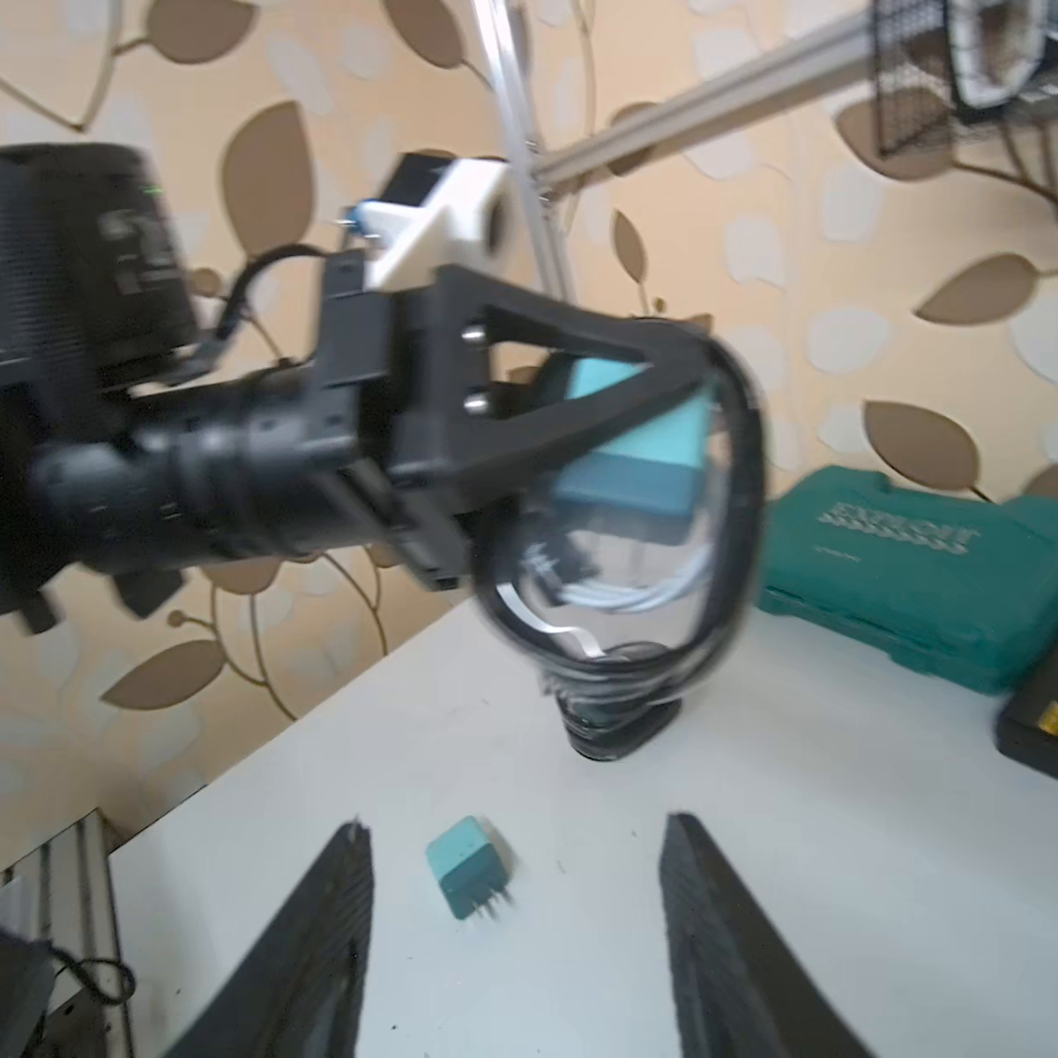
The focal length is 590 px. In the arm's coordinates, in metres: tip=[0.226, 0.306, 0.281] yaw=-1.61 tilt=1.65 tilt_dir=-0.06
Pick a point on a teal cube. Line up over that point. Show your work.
Teal cube: pixel (640, 444)
Where the gripper would land: below the picture
Gap right in the picture ≈ 0.046 m
Gap up in the picture ≈ 0.092 m
Picture right, in the arm's axes = (cos(yaw), sin(yaw)) = (cos(-1.61), sin(-1.61)) = (-0.039, -0.999)
Picture up, in the arm's axes = (-sin(yaw), cos(yaw)) = (0.999, -0.039)
Move = gap right × picture right + gap up × picture up = 0.046 × (-0.039, -0.999) + 0.092 × (0.999, -0.039) = (0.090, -0.050) m
New position = tip + move = (0.226, 0.306) + (0.090, -0.050) = (0.316, 0.256) m
Distance to move = √(0.090² + (-0.050)²) = 0.103 m
Lined up before the move (within 0.02 m)? 0.103 ≥ 0.02, so no
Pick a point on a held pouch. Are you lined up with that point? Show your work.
Held pouch: pixel (636, 551)
Where the gripper would land: below the picture
Gap right in the picture ≈ 0.037 m
Gap up in the picture ≈ 0.078 m
Picture right, in the arm's axes = (cos(yaw), sin(yaw)) = (cos(-1.61), sin(-1.61)) = (-0.039, -0.999)
Picture up, in the arm's axes = (-sin(yaw), cos(yaw)) = (0.999, -0.039)
Move = gap right × picture right + gap up × picture up = 0.037 × (-0.039, -0.999) + 0.078 × (0.999, -0.039) = (0.076, -0.040) m
New position = tip + move = (0.226, 0.306) + (0.076, -0.040) = (0.302, 0.266) m
Distance to move = √(0.076² + (-0.040)²) = 0.086 m
Lined up (within 0.02 m)? 0.086 ≥ 0.02, so no
